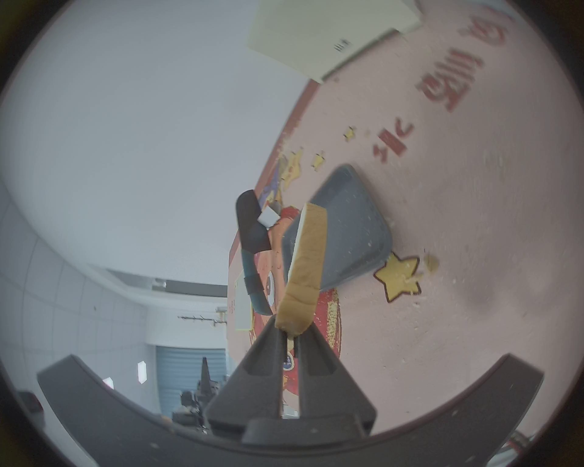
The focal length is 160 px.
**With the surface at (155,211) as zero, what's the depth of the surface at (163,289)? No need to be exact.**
approximately 174 centimeters

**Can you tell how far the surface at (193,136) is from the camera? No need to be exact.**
approximately 36 centimeters

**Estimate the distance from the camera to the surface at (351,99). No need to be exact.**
approximately 16 centimeters

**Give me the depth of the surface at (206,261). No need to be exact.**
approximately 104 centimeters

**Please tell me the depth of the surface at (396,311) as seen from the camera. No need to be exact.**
approximately 10 centimeters

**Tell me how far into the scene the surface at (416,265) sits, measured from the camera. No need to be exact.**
approximately 9 centimeters

